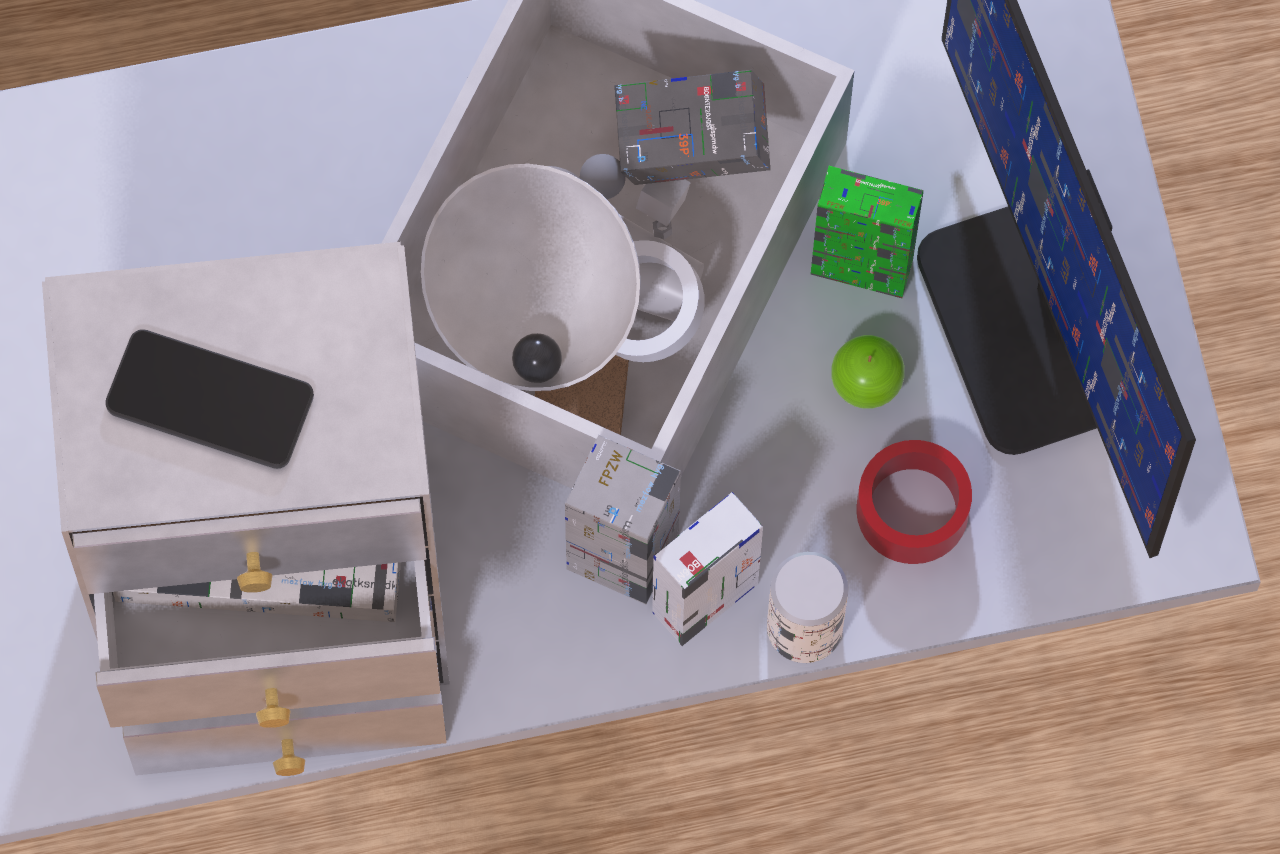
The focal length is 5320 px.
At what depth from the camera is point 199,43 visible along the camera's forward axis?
5.609 meters

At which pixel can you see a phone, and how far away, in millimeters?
(209, 398), 4121 millimeters

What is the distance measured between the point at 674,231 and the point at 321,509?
0.735m

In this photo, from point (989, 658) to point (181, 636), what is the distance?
128.5cm

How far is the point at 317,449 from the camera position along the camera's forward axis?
4.117 m

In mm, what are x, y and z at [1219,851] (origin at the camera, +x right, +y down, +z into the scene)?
(581, 426, 5336)

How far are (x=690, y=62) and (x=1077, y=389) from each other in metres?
0.451

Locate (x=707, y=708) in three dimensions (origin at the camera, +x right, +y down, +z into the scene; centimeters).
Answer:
(6.8, 28.5, 538.1)

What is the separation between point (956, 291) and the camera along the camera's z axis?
185.90 inches

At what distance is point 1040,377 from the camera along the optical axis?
4696 millimetres

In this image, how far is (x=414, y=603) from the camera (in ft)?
14.278

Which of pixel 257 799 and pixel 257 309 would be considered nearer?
pixel 257 309

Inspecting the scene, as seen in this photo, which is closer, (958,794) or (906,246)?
(906,246)

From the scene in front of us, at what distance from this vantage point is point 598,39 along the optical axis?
4789 mm

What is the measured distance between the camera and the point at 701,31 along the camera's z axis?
466.1 cm

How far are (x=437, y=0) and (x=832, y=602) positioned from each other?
132.0 cm

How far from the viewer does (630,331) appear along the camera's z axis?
4.716 metres

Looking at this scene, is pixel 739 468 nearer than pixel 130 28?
Yes
